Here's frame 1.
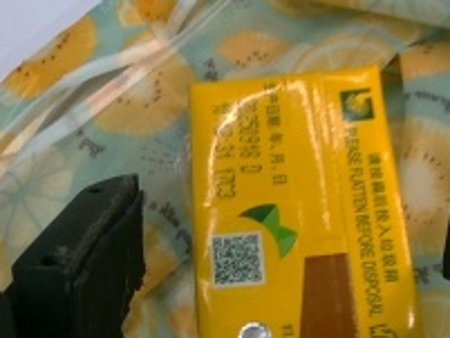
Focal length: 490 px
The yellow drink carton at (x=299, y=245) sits 9 centimetres from the camera.
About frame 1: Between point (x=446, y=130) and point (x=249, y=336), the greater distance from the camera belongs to point (x=446, y=130).
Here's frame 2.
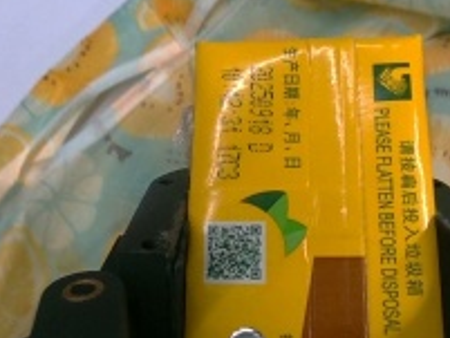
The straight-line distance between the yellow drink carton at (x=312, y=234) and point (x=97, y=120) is 14 centimetres.
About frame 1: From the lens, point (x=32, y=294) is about 7 centimetres away.
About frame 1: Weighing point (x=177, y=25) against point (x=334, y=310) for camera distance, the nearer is point (x=334, y=310).
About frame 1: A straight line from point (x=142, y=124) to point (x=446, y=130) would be 11 centimetres long.
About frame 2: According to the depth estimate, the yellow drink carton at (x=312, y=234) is 8 centimetres from the camera.
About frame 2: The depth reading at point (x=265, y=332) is 8 centimetres.
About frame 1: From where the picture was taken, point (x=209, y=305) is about 9 centimetres away.
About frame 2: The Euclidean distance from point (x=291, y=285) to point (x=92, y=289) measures 3 centimetres.
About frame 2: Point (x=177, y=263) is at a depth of 8 centimetres.
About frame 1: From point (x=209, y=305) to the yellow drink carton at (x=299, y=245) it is 2 centimetres.
